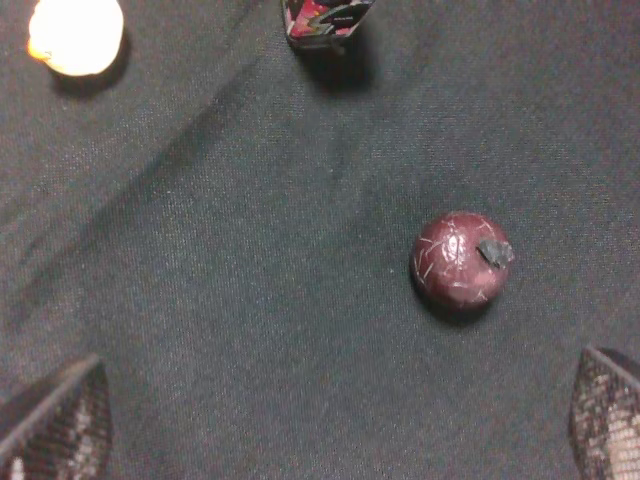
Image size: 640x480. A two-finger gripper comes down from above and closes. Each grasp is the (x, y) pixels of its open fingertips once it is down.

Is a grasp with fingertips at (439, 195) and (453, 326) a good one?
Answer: Yes

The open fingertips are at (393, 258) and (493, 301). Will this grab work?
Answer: Yes

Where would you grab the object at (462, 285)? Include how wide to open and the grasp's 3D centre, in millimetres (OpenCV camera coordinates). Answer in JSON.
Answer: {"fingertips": [[449, 323], [452, 196]], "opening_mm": 81, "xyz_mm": [84, 10, 381]}

